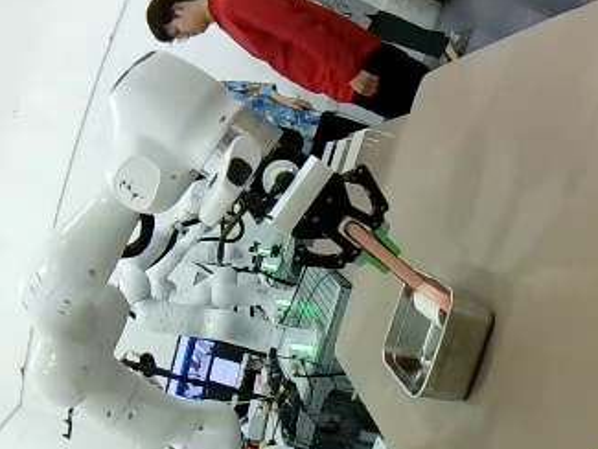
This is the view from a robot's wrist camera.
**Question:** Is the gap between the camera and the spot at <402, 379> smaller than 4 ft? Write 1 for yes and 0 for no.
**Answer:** 1

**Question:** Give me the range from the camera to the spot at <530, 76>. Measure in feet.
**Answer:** 2.6 ft

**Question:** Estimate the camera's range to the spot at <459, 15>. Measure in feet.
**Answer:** 15.4 ft

